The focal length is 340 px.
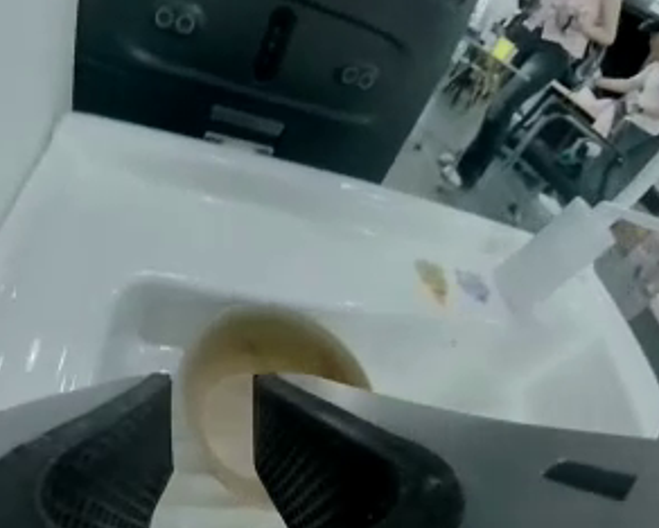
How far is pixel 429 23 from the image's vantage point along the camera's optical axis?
376 millimetres

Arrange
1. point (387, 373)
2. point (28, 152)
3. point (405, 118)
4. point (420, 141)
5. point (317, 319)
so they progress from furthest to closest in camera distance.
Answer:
point (420, 141)
point (405, 118)
point (387, 373)
point (317, 319)
point (28, 152)

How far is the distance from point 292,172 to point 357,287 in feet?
0.327

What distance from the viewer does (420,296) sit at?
298 millimetres

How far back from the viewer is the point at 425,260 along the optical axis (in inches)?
12.43

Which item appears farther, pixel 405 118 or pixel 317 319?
pixel 405 118

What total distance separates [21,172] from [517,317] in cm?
44.0

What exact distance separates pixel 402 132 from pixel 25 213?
0.479 m

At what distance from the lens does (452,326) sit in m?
0.315

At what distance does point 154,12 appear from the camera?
0.266 m

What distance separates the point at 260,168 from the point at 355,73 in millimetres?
236

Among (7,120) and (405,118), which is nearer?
(7,120)

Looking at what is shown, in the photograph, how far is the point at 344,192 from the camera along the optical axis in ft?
0.935

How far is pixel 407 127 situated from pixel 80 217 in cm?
45.3

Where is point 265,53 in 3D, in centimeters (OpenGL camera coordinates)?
(-6.0, 23.7, -34.0)

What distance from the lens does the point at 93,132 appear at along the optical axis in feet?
0.595

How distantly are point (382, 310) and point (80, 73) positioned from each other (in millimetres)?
405

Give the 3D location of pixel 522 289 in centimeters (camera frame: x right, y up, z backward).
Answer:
(19.2, -2.9, -35.0)

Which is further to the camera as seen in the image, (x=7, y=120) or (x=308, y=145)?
(x=308, y=145)

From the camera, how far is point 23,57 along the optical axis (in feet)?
0.327

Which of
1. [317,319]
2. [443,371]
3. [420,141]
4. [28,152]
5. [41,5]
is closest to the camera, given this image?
[41,5]

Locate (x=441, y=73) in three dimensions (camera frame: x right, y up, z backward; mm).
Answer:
(165, 247, -439)

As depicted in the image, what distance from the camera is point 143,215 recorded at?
0.605 feet
